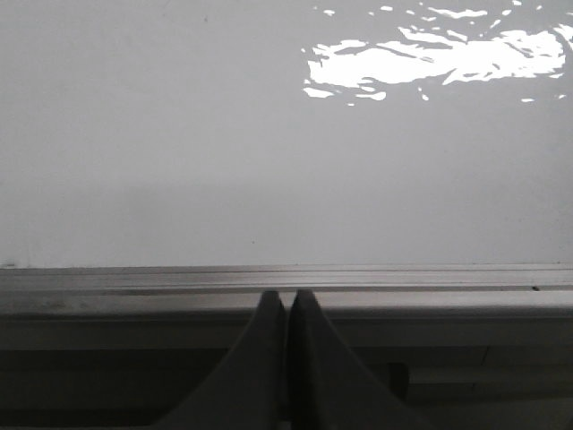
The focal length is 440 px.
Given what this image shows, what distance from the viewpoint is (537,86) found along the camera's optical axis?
197 millimetres

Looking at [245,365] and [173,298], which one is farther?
[173,298]

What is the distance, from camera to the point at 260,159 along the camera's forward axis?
195 millimetres

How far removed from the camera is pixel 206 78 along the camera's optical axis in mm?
201

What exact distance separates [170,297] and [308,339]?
0.350 feet

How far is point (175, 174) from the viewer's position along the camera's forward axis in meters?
0.195

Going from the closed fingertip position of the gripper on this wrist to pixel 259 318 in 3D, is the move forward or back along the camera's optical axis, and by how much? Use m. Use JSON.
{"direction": "back", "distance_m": 0.021}

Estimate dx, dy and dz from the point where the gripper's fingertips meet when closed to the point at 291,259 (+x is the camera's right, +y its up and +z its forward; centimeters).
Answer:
(0.2, 0.7, 7.1)

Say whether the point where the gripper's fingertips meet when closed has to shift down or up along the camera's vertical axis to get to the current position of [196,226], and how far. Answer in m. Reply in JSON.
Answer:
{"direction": "up", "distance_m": 0.021}

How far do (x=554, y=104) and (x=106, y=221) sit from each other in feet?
0.663

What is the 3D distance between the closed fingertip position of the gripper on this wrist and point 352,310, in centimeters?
7.0

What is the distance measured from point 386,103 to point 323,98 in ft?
0.092

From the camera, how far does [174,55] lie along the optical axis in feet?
0.666

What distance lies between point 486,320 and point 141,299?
5.45 inches

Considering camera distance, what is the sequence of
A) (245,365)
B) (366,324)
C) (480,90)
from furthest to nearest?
(480,90)
(366,324)
(245,365)

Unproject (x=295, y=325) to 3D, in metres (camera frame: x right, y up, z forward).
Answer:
(0.002, -0.028, 0.096)

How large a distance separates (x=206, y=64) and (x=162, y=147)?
0.142 ft

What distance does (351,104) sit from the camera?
19.8 cm

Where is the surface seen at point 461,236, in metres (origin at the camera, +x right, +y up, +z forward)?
(0.074, -0.016, 0.187)

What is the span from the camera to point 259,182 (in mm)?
193

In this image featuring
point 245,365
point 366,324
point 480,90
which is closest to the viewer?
point 245,365

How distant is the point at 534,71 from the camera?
0.199 metres

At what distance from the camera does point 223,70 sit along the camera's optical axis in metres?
0.202

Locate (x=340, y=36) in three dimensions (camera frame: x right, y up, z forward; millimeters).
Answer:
(25, 74, 203)

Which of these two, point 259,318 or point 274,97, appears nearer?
point 259,318

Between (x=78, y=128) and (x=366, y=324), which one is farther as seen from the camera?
(x=78, y=128)
